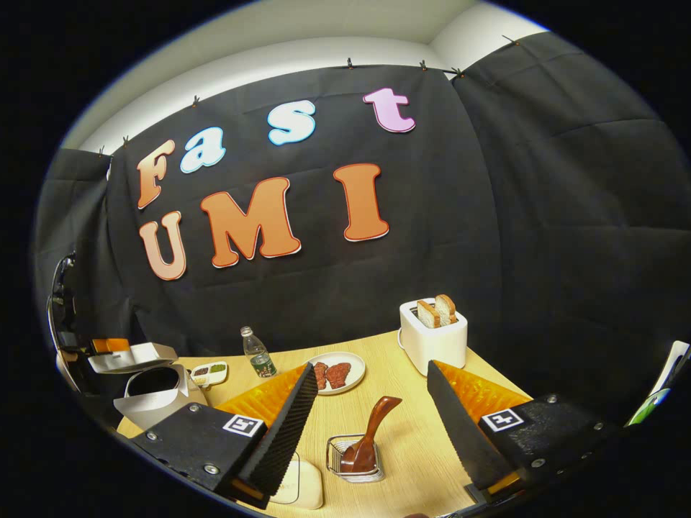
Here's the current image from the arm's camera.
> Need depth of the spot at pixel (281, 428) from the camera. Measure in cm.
about 7.2 cm
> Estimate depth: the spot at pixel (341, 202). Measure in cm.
about 78.0 cm
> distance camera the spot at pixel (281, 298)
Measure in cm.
about 82.4 cm
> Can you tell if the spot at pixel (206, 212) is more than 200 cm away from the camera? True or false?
false
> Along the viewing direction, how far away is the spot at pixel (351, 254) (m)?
about 0.810 m
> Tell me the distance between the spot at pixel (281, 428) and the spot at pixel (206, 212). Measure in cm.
about 89.4 cm
